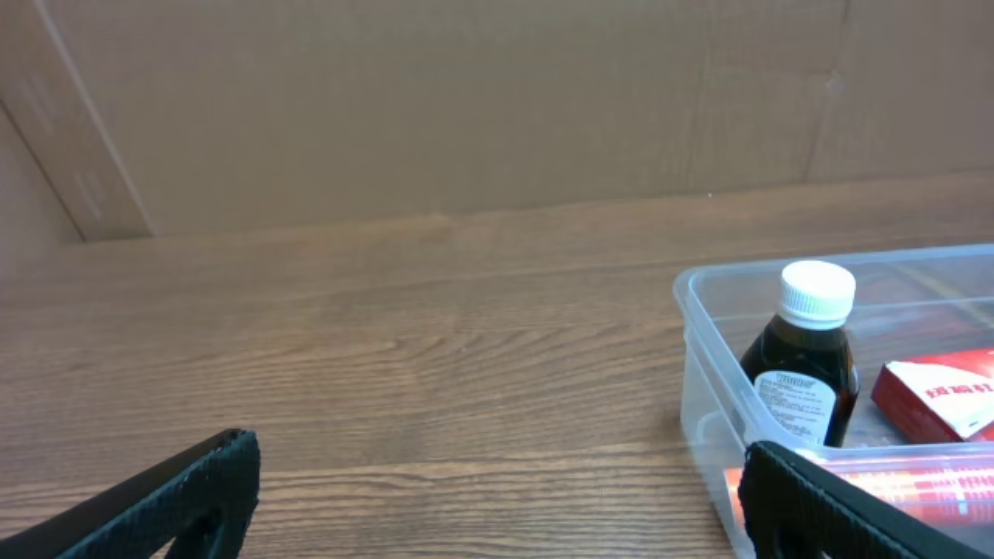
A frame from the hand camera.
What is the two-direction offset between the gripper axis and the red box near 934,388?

236 mm to the right and 99 mm down.

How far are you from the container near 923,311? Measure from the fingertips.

317 mm.

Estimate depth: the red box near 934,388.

270 mm.

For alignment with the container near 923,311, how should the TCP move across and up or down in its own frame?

248 mm to the right and 72 mm down.

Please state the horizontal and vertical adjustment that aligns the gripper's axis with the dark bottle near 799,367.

140 mm to the right and 66 mm down.

